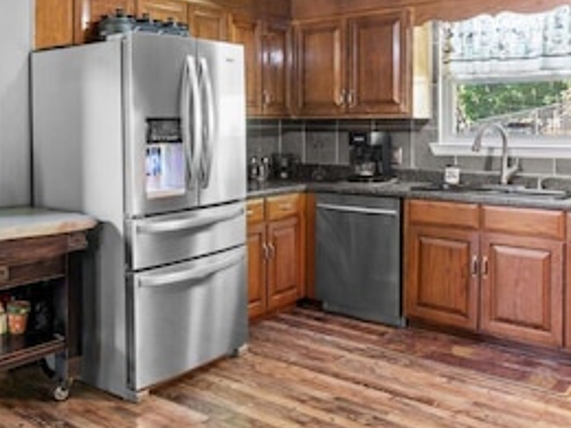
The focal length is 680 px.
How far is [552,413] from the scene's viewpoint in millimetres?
3380

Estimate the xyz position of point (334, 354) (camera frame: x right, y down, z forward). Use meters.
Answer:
(0.23, 0.74, 3.94)

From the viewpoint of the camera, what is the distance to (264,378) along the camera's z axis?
3.57 metres

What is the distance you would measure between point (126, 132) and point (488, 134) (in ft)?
8.46

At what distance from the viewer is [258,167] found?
5065 mm

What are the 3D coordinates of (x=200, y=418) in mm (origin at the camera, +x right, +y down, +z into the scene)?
(-390, 877, 3080)

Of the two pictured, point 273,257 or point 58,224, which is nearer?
point 58,224

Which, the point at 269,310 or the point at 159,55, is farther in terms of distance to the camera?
the point at 269,310

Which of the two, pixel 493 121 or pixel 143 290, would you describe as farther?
pixel 493 121

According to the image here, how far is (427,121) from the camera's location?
4.85 metres

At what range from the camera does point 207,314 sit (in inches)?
140

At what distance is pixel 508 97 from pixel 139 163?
8.62 feet

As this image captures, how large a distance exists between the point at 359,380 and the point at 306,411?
47cm

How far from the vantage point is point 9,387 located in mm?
3254

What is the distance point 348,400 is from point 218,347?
71 centimetres

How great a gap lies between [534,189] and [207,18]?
2250mm

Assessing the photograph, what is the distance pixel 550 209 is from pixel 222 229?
5.70 ft

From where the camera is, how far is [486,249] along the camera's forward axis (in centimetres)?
414

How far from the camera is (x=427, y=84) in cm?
471

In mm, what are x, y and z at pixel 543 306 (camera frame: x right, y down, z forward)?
(1330, 459, 4055)

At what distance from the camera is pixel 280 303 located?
178 inches
